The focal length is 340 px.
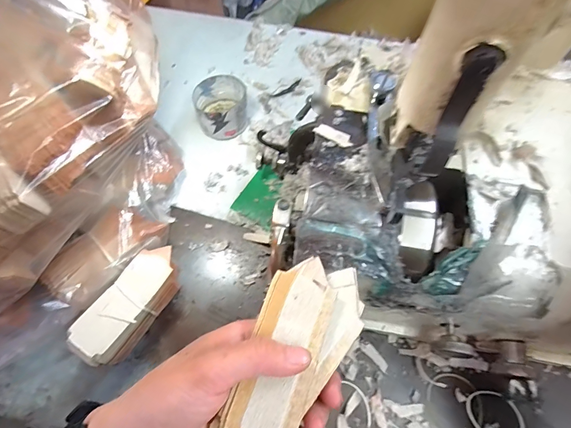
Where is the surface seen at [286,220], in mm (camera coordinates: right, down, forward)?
(1, 5, 283)

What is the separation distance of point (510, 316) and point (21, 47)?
50.2 cm

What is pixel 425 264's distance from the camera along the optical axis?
270 mm

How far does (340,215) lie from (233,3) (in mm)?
1618

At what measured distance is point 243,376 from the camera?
0.599 ft

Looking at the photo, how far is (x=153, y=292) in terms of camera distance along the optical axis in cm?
31.8

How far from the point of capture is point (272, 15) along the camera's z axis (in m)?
0.835

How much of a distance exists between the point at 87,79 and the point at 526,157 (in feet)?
1.201

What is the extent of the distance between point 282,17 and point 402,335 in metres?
0.786

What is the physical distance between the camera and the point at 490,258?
0.255 m

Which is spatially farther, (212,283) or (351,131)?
(212,283)

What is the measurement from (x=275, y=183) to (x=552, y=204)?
27.8 cm

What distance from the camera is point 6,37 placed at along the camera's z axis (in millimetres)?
318

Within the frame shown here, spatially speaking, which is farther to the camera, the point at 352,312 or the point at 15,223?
the point at 15,223

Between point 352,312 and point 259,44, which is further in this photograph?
point 259,44

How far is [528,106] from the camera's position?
12.64 inches

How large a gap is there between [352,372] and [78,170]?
0.317 metres

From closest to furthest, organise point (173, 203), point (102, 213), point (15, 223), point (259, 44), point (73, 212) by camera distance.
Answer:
point (15, 223) < point (73, 212) < point (102, 213) < point (173, 203) < point (259, 44)

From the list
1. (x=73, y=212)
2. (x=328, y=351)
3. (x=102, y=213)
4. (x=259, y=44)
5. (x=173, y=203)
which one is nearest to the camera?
(x=328, y=351)

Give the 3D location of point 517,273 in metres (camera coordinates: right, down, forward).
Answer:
(0.170, 0.044, 0.257)

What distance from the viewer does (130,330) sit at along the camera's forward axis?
1.028 ft

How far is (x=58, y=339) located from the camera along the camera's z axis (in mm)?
344

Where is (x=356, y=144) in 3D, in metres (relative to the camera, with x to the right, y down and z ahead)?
(0.062, -0.061, 0.303)
